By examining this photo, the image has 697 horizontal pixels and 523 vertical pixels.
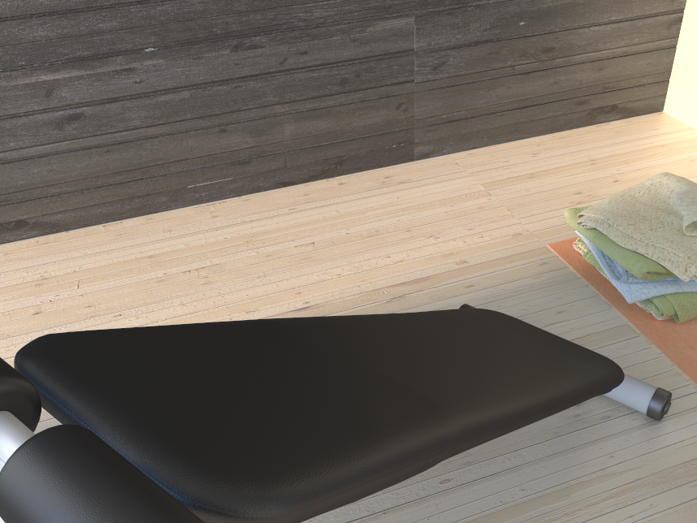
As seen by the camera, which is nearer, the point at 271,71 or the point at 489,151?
the point at 271,71

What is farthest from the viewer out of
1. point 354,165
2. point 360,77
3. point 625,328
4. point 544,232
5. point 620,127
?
point 620,127

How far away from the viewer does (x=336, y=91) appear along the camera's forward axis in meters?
2.25

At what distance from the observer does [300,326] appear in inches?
40.0

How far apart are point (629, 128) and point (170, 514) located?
2528mm

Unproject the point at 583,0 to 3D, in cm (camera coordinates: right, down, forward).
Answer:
(78, -86, 236)

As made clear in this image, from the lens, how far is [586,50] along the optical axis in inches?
97.3

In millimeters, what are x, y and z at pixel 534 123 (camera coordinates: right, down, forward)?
(669, -494, 2566)

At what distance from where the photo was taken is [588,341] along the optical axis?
5.51 ft

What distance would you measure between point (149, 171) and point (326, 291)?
710mm

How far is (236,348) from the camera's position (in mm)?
850

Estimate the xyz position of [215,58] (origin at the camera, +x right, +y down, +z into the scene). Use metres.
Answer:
(-0.38, -0.58, 2.07)

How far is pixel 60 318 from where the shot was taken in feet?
6.07

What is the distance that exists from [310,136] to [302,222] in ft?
1.00

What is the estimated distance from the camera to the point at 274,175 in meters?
2.33

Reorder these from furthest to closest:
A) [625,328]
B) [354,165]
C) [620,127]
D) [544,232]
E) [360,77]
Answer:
[620,127] > [354,165] > [360,77] > [544,232] > [625,328]

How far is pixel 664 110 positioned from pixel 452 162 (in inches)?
36.4

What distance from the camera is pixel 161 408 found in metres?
0.64

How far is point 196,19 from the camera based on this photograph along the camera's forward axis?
2.00 meters

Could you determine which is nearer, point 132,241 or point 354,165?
point 132,241

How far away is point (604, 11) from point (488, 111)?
1.67 ft

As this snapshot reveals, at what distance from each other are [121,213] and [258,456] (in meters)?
1.76

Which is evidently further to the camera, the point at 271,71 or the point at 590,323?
the point at 271,71
